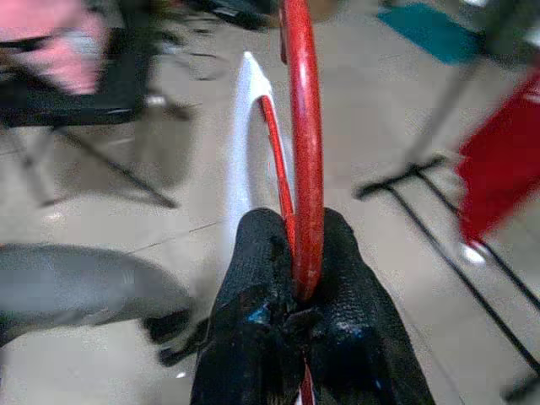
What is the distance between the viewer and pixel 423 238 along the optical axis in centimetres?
105.9

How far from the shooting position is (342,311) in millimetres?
58

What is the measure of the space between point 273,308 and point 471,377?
3.370 feet

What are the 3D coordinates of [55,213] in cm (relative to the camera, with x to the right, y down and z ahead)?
(-69.9, 5.6, 110.1)

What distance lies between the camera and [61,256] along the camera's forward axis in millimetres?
407

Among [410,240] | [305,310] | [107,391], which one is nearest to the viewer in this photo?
[305,310]

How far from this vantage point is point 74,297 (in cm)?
40.3

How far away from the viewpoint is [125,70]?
89.1 centimetres

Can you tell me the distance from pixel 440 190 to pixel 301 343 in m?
1.238

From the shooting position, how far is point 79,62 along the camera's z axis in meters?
0.822

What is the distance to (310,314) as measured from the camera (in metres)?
0.061

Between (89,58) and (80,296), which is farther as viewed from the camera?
(89,58)

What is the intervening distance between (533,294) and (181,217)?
1.056 metres

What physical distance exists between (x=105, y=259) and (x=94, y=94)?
55.1 cm

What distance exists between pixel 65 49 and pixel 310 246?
947mm

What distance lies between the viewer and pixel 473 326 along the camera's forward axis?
907 mm

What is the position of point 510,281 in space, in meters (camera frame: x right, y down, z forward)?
(0.694, 0.248, 0.979)

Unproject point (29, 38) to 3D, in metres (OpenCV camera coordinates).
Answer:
(-0.521, -0.341, 0.738)

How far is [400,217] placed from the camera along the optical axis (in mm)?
1104

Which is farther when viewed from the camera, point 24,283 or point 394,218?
point 394,218

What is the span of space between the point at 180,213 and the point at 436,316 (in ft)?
2.673

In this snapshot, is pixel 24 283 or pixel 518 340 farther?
pixel 518 340

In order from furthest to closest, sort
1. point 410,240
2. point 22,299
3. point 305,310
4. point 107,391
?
point 410,240
point 107,391
point 22,299
point 305,310
